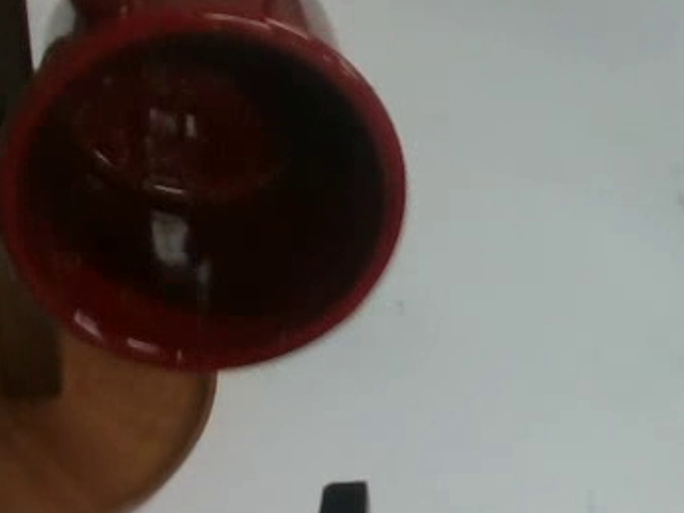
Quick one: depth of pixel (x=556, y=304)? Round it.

58cm

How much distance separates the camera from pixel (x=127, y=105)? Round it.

37cm

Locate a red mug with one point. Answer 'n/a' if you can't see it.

(x=204, y=176)

